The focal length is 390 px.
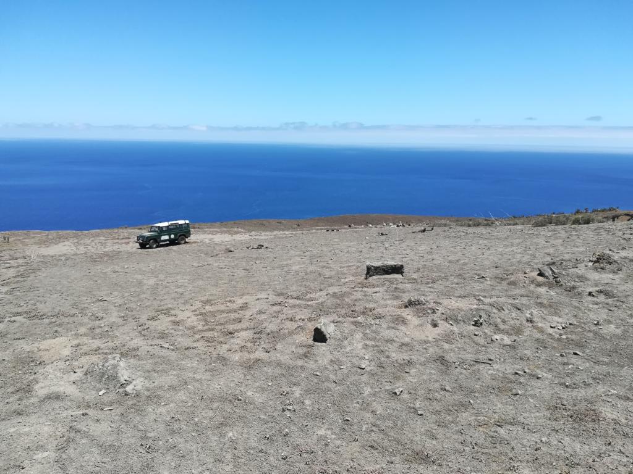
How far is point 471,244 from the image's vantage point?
77.7 feet

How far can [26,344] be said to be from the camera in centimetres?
1237

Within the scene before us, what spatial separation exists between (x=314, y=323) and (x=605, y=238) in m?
18.3

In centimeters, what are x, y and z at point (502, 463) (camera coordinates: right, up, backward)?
(310, -380, -654)

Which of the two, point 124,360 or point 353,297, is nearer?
point 124,360

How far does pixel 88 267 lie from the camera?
24500 mm

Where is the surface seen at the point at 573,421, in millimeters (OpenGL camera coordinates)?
(4913, -3541, -7488)

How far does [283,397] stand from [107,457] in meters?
3.51

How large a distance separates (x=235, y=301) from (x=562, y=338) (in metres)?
10.7

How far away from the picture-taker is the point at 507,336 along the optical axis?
1101 cm

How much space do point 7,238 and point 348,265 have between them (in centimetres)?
3403

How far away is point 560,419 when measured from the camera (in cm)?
759

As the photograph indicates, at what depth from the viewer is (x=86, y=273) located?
22.5 metres

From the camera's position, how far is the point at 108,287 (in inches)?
740

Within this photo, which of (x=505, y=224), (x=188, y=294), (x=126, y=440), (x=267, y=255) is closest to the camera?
(x=126, y=440)

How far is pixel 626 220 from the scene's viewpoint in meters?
28.6

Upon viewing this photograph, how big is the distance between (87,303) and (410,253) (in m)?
16.1

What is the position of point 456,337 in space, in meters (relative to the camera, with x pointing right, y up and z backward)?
(3.91, -2.80, -10.92)

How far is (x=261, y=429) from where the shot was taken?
25.7 ft

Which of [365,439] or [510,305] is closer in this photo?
[365,439]

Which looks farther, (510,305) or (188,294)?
(188,294)

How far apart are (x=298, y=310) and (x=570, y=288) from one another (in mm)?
9567

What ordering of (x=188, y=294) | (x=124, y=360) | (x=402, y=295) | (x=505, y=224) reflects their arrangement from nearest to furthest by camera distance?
(x=124, y=360)
(x=402, y=295)
(x=188, y=294)
(x=505, y=224)
